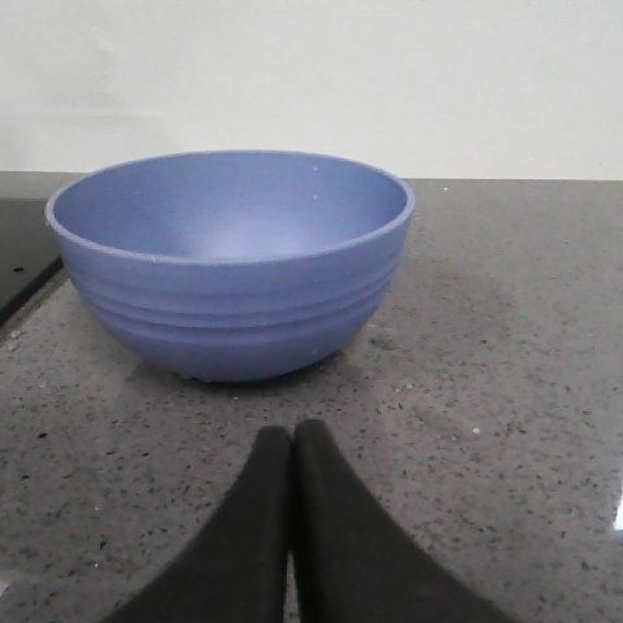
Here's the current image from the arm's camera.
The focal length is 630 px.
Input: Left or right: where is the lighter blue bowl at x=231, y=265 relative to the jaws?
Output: left
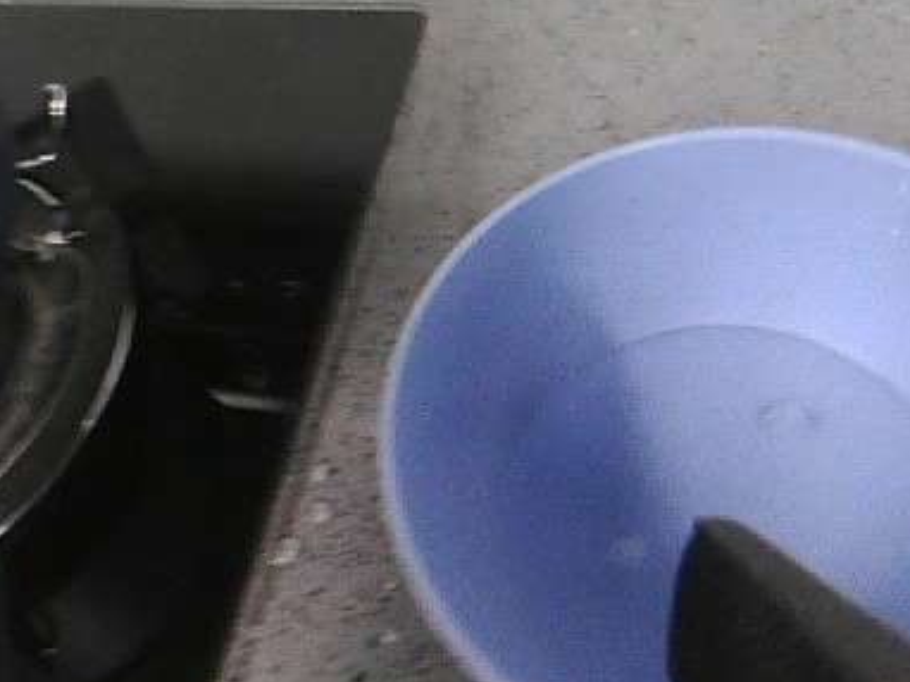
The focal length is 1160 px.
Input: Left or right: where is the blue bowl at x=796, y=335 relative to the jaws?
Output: right
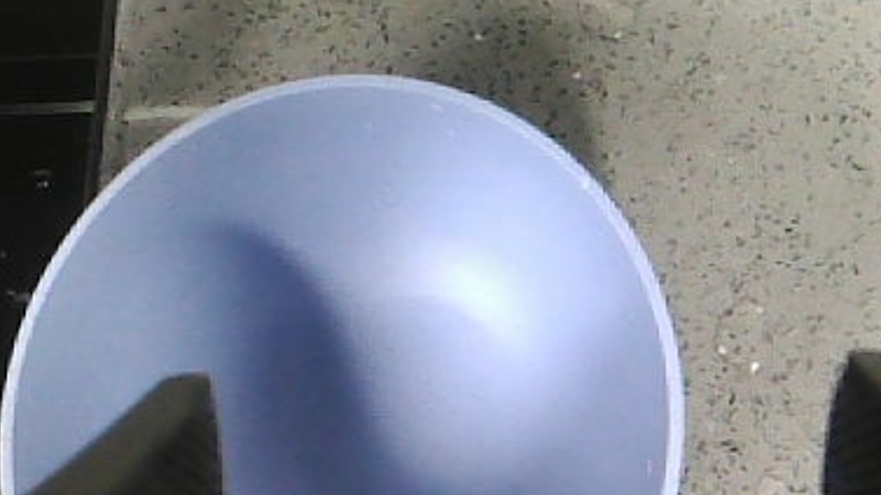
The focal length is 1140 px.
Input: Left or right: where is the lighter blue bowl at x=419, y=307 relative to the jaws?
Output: left
